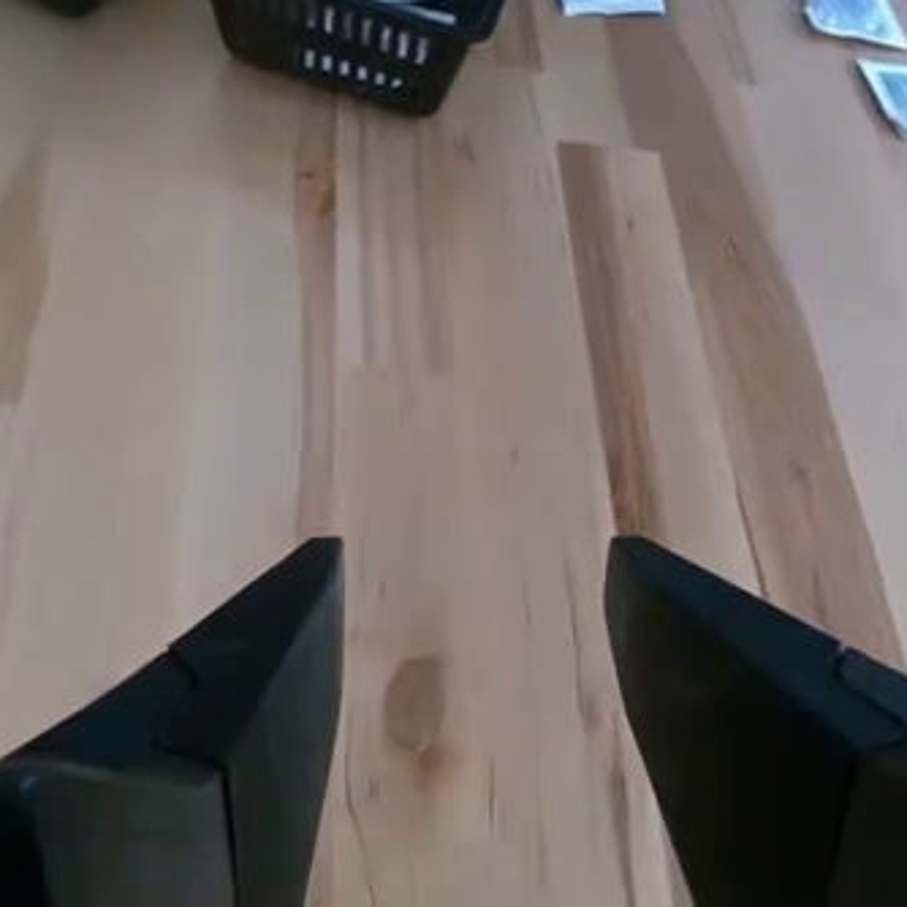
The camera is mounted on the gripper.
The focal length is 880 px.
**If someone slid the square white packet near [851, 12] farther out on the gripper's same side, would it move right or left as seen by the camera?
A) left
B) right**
B

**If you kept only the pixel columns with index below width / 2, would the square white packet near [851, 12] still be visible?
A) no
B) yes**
A

